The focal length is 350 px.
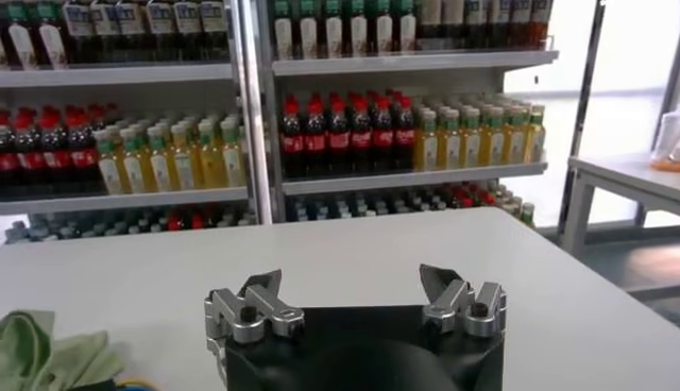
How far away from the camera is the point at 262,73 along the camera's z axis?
0.935 meters

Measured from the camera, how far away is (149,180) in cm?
106.5

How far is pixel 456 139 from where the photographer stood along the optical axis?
3.684ft

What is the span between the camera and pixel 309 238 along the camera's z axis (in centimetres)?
57.6

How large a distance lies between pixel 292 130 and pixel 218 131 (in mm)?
234

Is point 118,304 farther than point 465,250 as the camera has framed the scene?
No

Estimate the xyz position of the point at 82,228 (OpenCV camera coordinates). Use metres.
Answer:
(-0.901, 0.100, 1.200)

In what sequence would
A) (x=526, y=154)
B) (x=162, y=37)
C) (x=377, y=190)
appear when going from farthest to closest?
(x=377, y=190) > (x=526, y=154) > (x=162, y=37)

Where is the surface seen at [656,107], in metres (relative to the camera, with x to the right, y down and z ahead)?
(1.629, -0.481, 1.826)

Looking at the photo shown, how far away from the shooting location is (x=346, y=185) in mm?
1113

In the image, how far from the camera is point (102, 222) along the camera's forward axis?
4.096 ft

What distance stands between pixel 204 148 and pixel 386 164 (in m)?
0.563

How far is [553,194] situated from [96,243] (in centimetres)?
196.1

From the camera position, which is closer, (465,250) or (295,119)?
(465,250)

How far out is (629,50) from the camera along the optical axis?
170.7cm

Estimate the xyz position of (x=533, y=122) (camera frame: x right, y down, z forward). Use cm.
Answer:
(62.1, -25.3, 114.7)

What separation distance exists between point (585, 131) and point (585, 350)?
1867 mm

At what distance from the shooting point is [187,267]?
19.89 inches

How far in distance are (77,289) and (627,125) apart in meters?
2.362

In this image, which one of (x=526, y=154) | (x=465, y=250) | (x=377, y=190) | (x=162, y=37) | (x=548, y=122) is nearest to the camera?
(x=465, y=250)

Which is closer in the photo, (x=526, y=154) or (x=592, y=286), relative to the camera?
(x=592, y=286)

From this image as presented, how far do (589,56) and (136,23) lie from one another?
1.278 m

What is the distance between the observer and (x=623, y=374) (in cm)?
31.1
